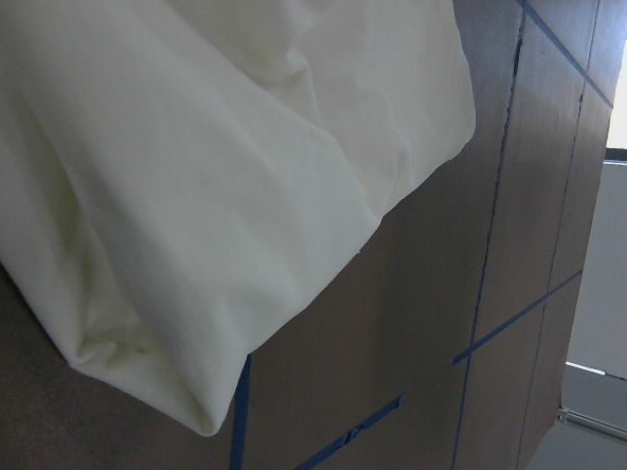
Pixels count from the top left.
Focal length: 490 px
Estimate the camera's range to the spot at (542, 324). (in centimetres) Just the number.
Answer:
90.3
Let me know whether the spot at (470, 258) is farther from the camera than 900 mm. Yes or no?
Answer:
no
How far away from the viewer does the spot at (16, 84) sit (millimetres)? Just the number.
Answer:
153
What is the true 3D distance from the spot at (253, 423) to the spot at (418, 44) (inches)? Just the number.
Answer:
10.9
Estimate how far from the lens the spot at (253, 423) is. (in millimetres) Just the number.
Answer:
287
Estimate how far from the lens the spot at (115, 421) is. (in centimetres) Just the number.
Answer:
20.9
